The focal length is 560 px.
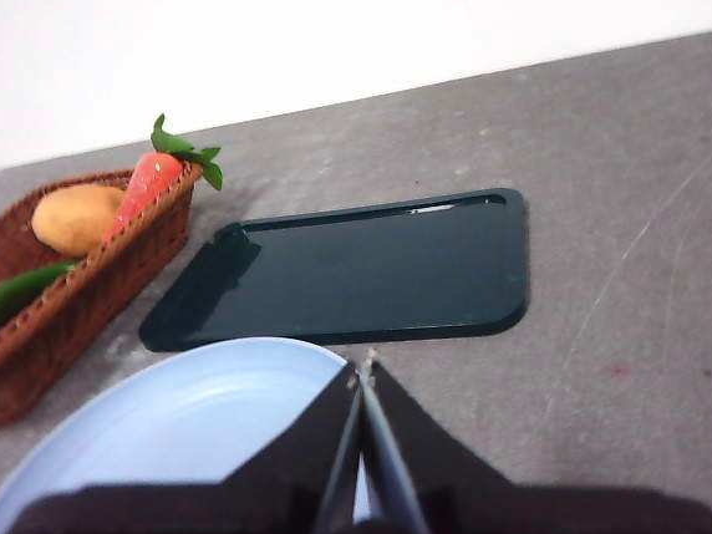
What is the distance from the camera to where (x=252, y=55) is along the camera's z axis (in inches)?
28.89

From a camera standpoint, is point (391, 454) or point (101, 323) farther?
point (101, 323)

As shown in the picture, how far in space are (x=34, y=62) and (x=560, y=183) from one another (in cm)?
74.3

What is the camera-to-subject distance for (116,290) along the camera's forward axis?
1.397ft

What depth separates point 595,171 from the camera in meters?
0.43

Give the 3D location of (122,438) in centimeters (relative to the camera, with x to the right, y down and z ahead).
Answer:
(-12.6, 9.3, 30.5)

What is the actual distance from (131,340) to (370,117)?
1.298 feet

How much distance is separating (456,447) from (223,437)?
0.747 ft

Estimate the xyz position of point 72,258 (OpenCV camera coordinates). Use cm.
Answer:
(-25.3, -0.8, 50.7)

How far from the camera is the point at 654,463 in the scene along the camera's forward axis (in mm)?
227

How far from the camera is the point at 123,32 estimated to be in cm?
74.8

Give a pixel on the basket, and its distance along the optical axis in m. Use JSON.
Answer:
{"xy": [29, 332], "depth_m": 0.334}

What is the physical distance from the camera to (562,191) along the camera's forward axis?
1.371 ft

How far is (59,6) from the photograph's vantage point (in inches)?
29.25

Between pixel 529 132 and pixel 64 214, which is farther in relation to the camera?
pixel 529 132

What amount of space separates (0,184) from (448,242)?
2.453ft

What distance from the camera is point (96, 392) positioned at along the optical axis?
0.36 metres

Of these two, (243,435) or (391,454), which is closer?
(391,454)
